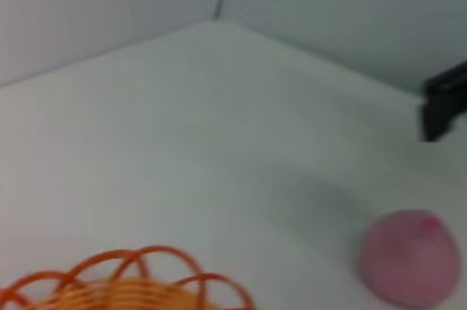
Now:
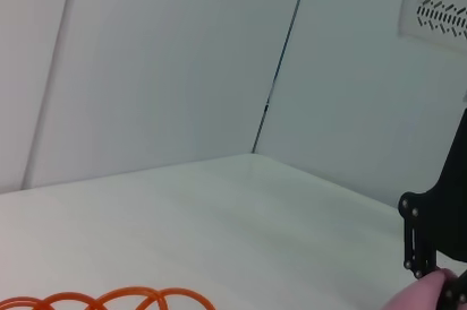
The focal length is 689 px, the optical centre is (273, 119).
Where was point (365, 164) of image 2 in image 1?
[335, 29]
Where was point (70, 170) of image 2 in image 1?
[18, 69]
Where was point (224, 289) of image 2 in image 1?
[201, 207]
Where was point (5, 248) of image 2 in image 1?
out of view
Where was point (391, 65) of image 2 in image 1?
out of view
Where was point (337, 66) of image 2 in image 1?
out of view
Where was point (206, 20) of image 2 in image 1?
out of view
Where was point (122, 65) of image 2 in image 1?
out of view
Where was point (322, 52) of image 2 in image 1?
out of view
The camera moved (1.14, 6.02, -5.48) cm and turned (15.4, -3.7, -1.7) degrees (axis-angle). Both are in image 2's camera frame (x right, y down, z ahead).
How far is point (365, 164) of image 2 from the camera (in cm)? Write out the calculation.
Same point in image 1: (335, 29)
Lens distortion: small
With the camera's turn undone = (335, 29) rotated by (-15.4, 3.7, 1.7) degrees = (380, 218)
Shift in y = 218 - 164 = 54 px
Pixels from centre = 218 - 119 = 99 px
Depth = (focal length * move down - pixels from centre * move ahead) / shift = (689 * 6.02 - 99 * (-5.48)) / 54 = (4147.78 - (-542.52)) / 54 = 4690.3 / 54 = 86.9 cm
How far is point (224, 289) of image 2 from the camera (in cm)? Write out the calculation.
Same point in image 1: (201, 207)
Lens distortion: small
With the camera's turn undone = (201, 207) rotated by (-15.4, 3.7, 1.7) degrees = (237, 404)
Shift in y = 404 - 289 = 115 px
Pixels from centre = 404 - 119 = 285 px
Depth = (focal length * move down - pixels from centre * move ahead) / shift = (689 * 6.02 - 285 * (-5.48)) / 115 = (4147.78 - (-1561.8)) / 115 = 5709.58 / 115 = 49.6 cm
